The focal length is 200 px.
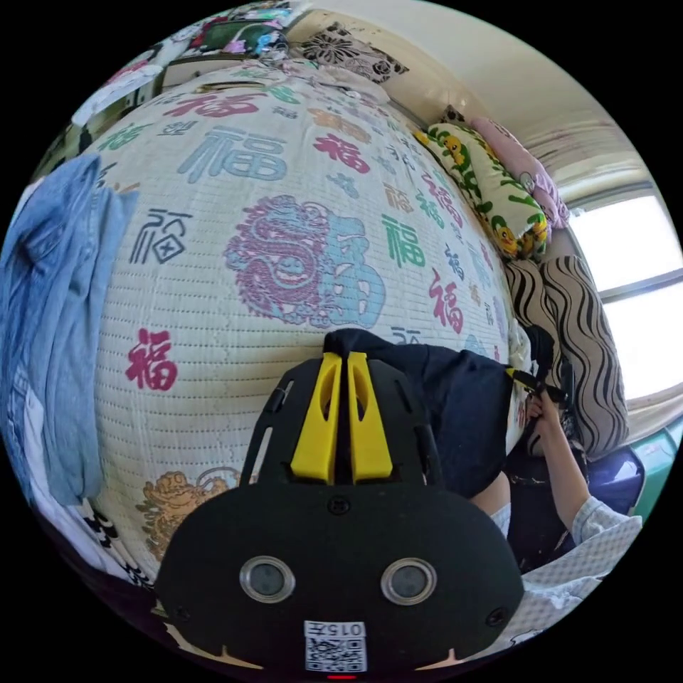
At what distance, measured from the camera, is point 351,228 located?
0.830 ft

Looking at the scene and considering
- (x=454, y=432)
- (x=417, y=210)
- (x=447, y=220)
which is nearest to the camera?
(x=454, y=432)

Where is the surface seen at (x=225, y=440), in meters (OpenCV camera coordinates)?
(-0.102, 0.079, 0.142)

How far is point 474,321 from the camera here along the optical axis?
418 millimetres

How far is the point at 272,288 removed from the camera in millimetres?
183

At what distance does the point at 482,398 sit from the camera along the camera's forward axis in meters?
0.344

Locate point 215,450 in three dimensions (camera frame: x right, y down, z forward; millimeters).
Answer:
(-111, 87, 136)

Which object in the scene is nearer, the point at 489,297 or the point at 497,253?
the point at 489,297

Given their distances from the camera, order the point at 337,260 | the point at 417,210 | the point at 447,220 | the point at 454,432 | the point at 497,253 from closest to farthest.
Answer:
the point at 337,260 → the point at 454,432 → the point at 417,210 → the point at 447,220 → the point at 497,253

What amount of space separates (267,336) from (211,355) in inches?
2.08

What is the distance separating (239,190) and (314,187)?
0.359ft

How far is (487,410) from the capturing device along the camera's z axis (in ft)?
1.163

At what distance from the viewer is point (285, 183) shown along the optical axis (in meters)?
0.207

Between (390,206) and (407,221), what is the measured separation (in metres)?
0.044

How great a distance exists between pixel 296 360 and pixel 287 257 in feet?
0.362

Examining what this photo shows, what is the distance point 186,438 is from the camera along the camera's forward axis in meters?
0.124

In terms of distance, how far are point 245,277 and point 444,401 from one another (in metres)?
0.295

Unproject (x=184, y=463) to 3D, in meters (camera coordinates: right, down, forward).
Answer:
(-0.136, 0.097, 0.119)

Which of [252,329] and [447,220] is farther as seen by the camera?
[447,220]

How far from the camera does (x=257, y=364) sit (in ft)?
0.549

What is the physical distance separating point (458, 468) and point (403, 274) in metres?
0.352

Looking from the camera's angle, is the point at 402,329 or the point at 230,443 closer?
the point at 230,443

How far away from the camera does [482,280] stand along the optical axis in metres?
0.527
